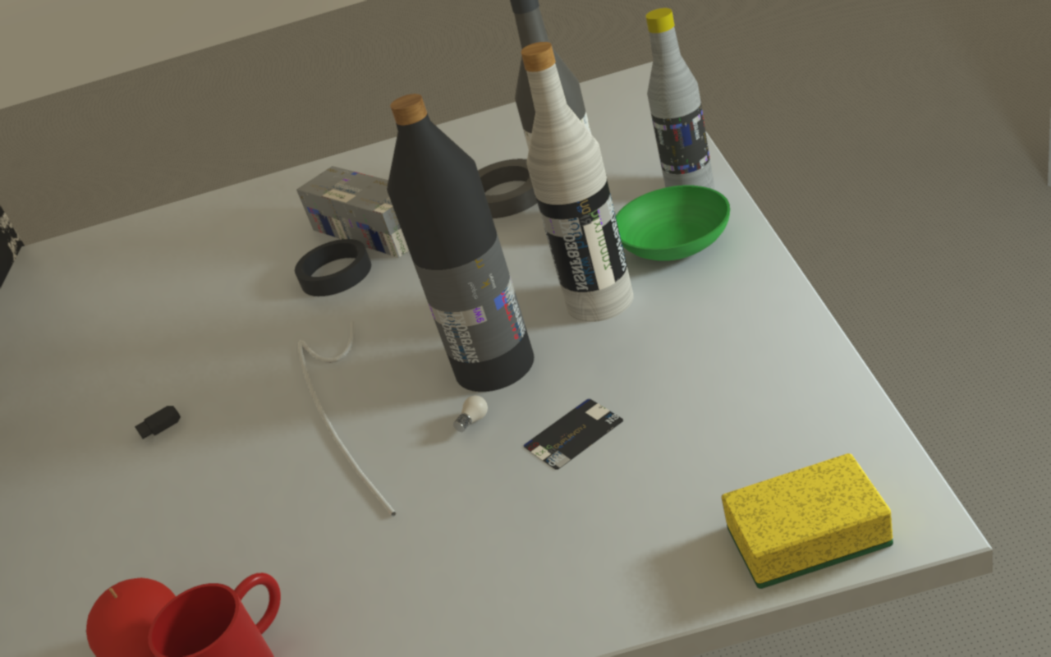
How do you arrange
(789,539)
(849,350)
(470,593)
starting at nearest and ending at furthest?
(789,539)
(470,593)
(849,350)

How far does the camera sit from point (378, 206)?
137.0 cm

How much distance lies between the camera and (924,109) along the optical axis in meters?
3.142

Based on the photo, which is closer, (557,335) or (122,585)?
(122,585)

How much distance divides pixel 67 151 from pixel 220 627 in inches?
167.04

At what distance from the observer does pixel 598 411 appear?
3.451 ft

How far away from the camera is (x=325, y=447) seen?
3.649 ft

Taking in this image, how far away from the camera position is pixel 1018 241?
254.4cm

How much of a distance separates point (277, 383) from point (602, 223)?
41.7 cm

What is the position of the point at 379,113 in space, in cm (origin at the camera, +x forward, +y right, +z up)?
(413.1, -55.8, 82.2)

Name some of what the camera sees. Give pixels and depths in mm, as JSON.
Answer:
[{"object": "bottle", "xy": [574, 199], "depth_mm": 1084}, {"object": "bulb", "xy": [470, 412], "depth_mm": 1070}]

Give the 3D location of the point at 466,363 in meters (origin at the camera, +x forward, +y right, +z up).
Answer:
(1.104, -0.060, -0.036)

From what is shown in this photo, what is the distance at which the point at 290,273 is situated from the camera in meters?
1.430

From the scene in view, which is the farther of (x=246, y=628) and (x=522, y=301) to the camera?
(x=522, y=301)

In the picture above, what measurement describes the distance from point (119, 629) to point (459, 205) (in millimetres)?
466

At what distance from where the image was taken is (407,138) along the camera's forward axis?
3.224 feet

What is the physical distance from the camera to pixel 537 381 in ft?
3.656

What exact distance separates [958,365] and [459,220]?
62.67 inches
